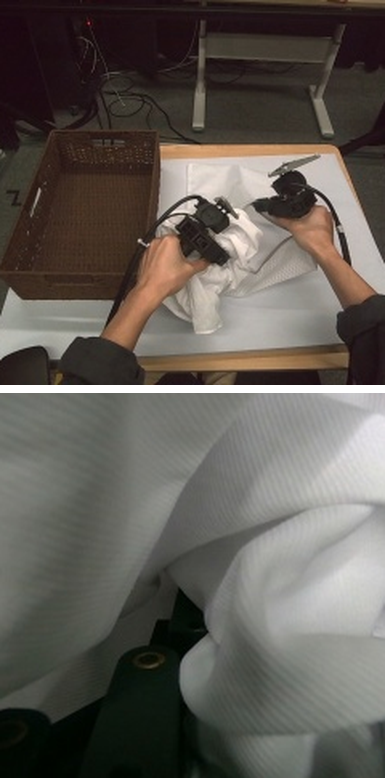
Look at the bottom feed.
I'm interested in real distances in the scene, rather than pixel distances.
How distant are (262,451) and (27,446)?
0.150 feet

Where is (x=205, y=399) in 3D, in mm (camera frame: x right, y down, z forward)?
(3, -37, 75)

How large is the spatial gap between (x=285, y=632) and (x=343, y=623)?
1.6 centimetres

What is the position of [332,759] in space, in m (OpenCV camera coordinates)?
(0.024, 0.029, 0.063)

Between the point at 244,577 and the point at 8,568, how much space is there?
0.140ft

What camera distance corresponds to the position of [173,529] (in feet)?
0.316

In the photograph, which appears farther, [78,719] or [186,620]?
[186,620]

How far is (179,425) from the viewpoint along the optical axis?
0.254 ft

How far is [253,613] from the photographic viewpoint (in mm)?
72

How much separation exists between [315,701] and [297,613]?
19 millimetres

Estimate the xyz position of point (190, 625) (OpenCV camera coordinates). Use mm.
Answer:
(-1, 10, 96)

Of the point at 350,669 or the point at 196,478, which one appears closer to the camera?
the point at 350,669

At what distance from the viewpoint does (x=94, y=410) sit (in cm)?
6.6

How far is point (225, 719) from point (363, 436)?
0.063 meters

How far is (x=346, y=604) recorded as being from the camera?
0.263 feet

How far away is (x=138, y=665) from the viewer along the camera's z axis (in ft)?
0.252

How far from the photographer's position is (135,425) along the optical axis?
7.3cm

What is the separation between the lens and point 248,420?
8.1 centimetres

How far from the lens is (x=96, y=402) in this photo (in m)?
0.065

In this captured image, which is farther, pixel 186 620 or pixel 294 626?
pixel 186 620

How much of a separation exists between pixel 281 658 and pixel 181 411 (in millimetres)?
52
